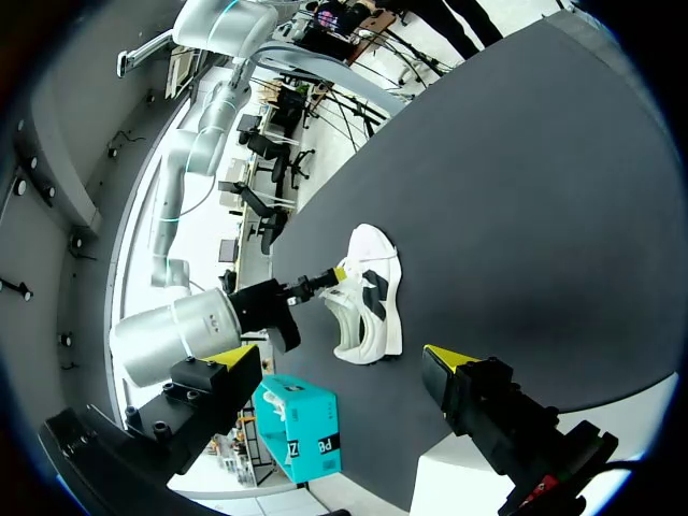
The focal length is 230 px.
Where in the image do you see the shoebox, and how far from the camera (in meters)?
(296,430), 0.468 meters

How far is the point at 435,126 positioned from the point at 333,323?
562 millimetres

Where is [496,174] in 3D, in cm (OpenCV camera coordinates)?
(24.7, -14.3, 28.2)

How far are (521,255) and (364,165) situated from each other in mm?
472

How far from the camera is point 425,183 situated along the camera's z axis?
16.12 inches

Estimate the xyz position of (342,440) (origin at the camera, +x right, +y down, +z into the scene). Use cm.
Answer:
(0.1, 51.0, 51.1)

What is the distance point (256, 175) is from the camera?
12.393 ft

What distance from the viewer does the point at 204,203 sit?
3138 millimetres

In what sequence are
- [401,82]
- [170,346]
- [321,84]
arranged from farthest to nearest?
[401,82]
[321,84]
[170,346]

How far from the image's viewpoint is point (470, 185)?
324 millimetres

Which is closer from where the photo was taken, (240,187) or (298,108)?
(240,187)

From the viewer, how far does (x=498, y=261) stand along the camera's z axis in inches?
10.90

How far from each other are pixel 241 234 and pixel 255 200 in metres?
0.76

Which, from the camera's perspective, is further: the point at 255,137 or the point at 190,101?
the point at 190,101

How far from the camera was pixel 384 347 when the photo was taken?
397 mm

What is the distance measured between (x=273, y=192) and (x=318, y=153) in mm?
1376

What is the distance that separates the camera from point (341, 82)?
0.71 metres

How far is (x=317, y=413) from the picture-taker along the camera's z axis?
0.52 meters
